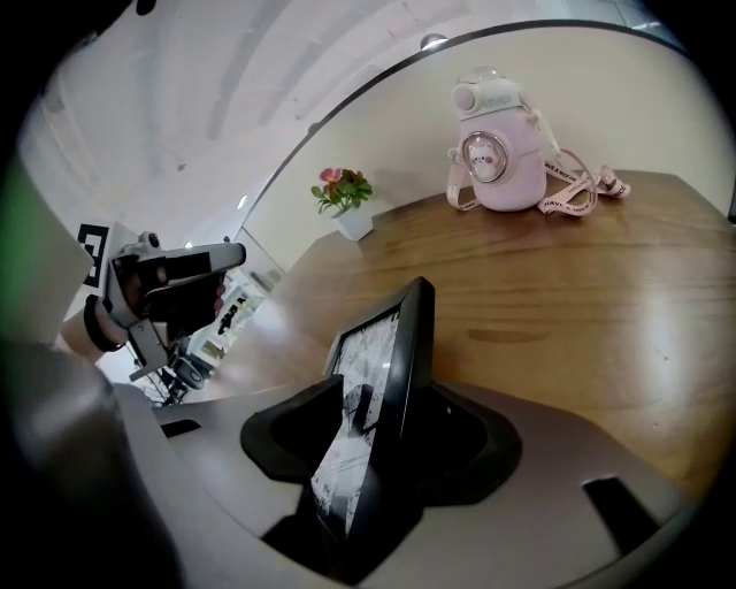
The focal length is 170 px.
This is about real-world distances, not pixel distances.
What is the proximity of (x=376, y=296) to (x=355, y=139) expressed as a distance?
34.5 centimetres

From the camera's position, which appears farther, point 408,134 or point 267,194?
point 267,194

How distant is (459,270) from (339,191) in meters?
0.283

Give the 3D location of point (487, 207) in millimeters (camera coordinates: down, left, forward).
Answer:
(-119, -158, 213)

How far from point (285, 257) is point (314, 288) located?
638mm

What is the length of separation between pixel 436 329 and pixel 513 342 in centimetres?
5.8

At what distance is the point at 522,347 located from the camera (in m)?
0.090

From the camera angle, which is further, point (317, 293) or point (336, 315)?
point (317, 293)

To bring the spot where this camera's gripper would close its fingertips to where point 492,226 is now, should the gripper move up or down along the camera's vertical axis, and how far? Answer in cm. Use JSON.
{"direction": "up", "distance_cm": 13.1}

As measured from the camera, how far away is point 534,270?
0.118 m

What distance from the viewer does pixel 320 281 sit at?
1.058ft

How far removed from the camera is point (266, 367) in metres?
0.220

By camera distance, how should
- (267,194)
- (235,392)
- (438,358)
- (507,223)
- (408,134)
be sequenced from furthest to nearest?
(267,194) → (408,134) → (235,392) → (507,223) → (438,358)

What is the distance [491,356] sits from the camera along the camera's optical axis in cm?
9.9

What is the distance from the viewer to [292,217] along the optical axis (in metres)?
0.572

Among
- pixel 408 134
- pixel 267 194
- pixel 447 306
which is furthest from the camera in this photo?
pixel 267 194

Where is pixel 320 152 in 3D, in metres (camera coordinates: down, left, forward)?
(-0.337, 0.140, 0.347)

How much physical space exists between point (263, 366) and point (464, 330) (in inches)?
10.88

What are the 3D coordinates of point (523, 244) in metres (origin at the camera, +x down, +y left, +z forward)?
(-0.046, -0.146, 0.140)

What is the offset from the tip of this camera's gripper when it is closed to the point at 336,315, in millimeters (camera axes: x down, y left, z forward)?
(-20, 46, 112)

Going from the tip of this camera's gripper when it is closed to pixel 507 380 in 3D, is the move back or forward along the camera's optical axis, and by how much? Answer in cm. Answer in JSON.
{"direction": "back", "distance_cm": 2.2}

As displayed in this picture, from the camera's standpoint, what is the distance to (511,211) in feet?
0.574

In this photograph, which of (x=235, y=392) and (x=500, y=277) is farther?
(x=235, y=392)

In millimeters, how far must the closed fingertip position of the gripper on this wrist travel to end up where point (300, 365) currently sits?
123

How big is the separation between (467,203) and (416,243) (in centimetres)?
11.6

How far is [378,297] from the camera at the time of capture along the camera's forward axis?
20.0 centimetres

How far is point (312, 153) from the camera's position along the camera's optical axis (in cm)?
35.6
